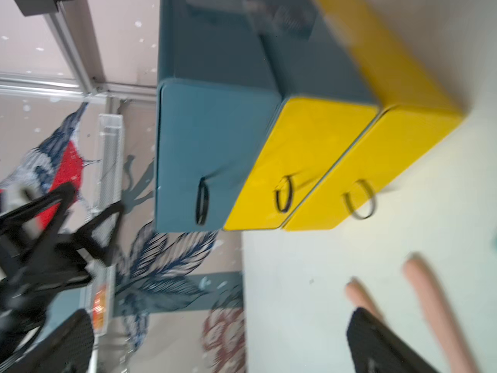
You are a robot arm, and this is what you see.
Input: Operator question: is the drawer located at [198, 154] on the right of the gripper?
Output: No
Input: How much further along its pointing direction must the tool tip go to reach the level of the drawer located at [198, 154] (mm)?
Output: 109
